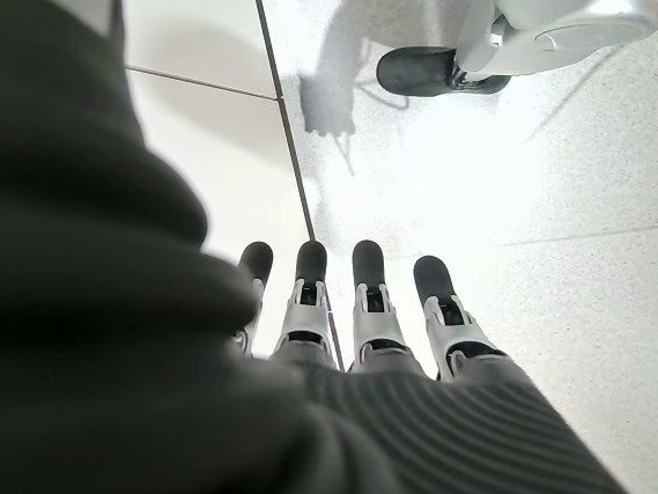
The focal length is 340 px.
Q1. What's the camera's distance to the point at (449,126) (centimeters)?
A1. 55.9cm.

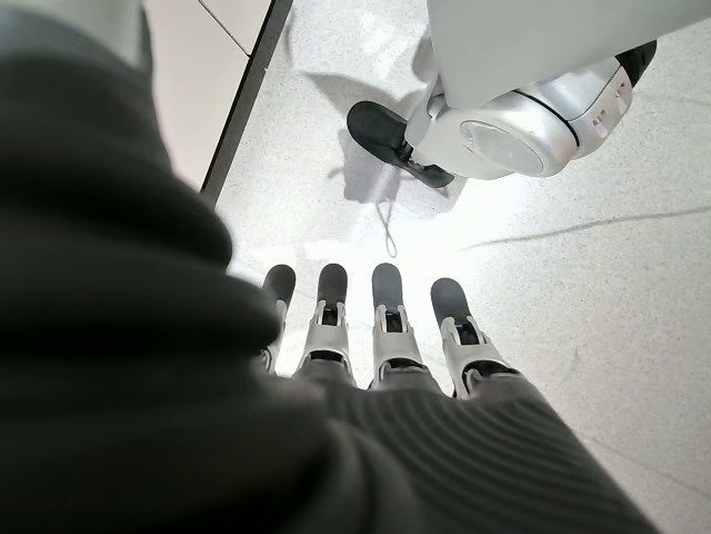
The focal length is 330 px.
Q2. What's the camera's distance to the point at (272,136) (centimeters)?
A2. 55.0cm.

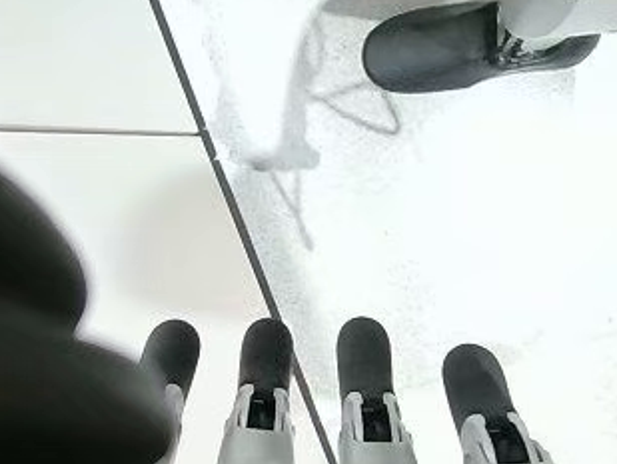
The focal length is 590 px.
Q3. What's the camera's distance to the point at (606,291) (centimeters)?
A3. 56.8cm.

